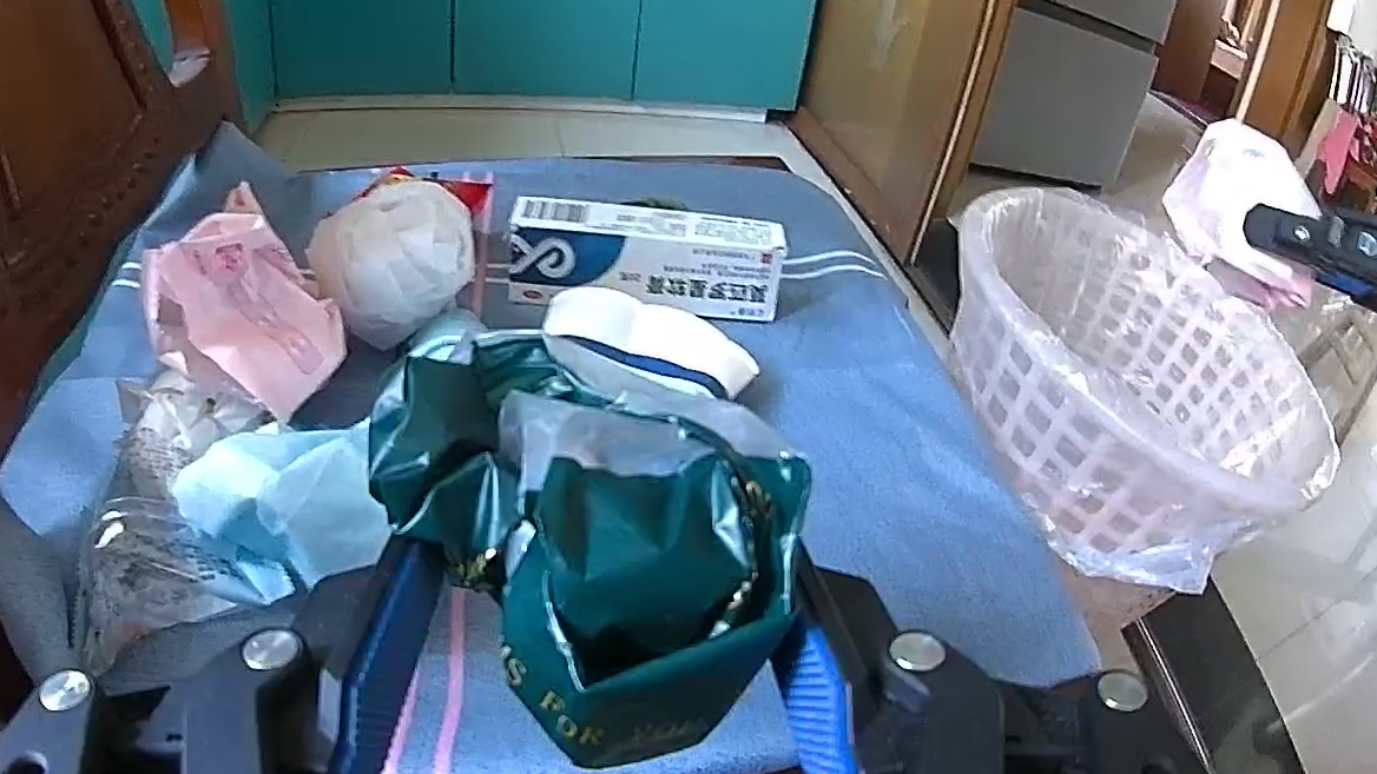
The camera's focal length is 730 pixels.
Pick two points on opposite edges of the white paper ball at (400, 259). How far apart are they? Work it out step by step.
True size ~ 6.3 cm
Edge pixels: (356, 196), (440, 315)
Apparent size = sqrt((440 - 356)**2 + (315 - 196)**2) = 146 px
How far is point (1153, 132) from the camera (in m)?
2.459
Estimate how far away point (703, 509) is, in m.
0.087
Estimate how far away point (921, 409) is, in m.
0.309
